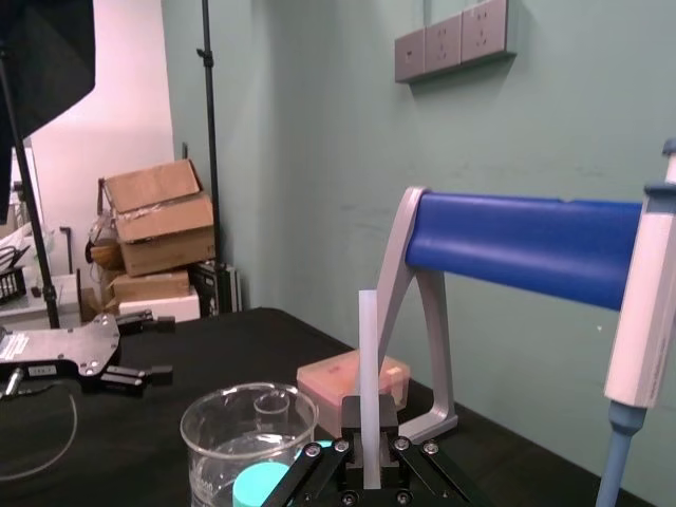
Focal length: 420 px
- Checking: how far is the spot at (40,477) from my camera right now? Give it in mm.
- Close to 395 mm.
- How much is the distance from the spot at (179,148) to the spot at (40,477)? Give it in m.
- I get 2.400 m.
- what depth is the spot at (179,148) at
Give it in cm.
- Its depth is about 251.2 cm.
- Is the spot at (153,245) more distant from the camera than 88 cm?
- yep
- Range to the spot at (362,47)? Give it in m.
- 1.007 m, roughly.
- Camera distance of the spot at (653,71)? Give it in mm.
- That's 542 mm.
